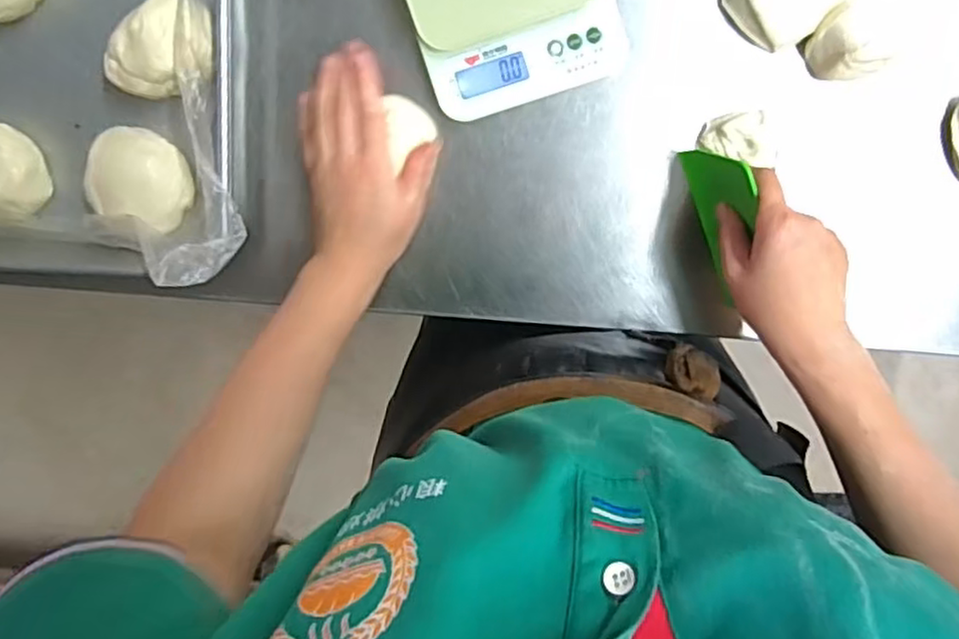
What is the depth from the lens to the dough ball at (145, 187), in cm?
50.7
